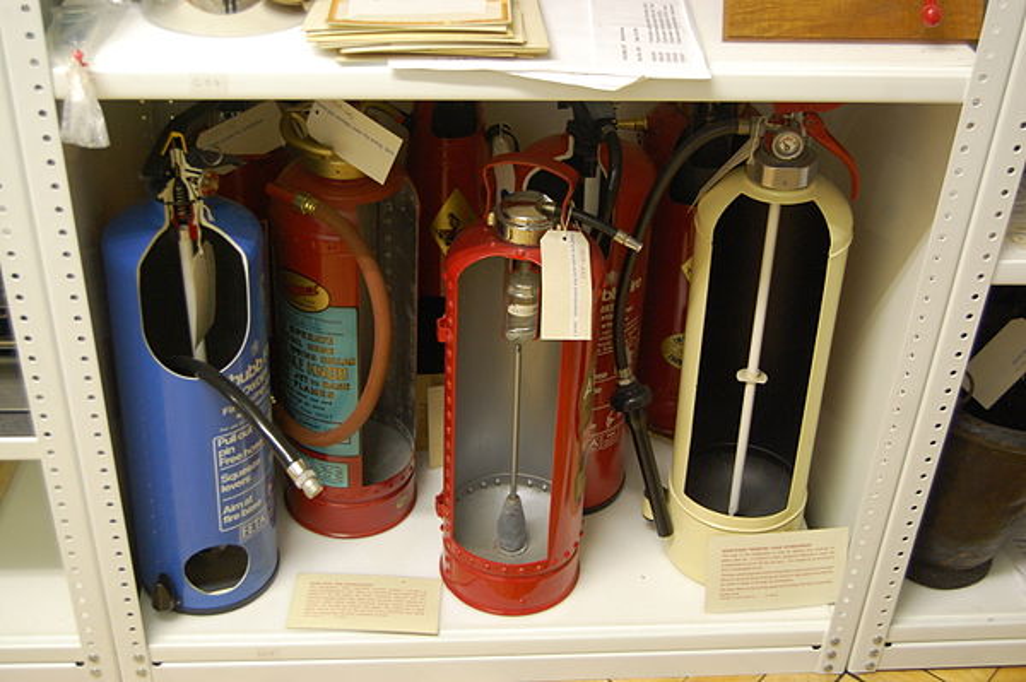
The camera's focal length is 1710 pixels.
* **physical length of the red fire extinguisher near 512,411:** 1.8 feet
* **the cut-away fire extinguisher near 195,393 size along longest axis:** 1.8 feet
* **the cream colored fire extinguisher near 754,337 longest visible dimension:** 2.0 feet
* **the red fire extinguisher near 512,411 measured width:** 0.6 feet
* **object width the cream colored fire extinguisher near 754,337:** 0.6 feet
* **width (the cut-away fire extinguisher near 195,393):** 0.5 feet
